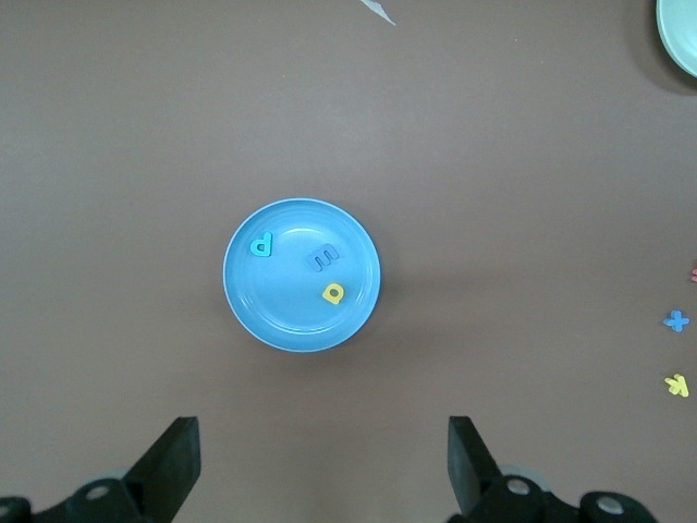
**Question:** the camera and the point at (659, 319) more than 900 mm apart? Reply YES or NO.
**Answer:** NO.

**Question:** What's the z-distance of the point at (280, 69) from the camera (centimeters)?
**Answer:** 51.4

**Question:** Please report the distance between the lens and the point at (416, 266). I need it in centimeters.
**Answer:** 55.6

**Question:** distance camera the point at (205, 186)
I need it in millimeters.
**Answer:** 536

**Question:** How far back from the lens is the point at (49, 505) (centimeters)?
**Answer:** 60.6

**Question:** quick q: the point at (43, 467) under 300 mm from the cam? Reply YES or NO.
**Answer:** NO.

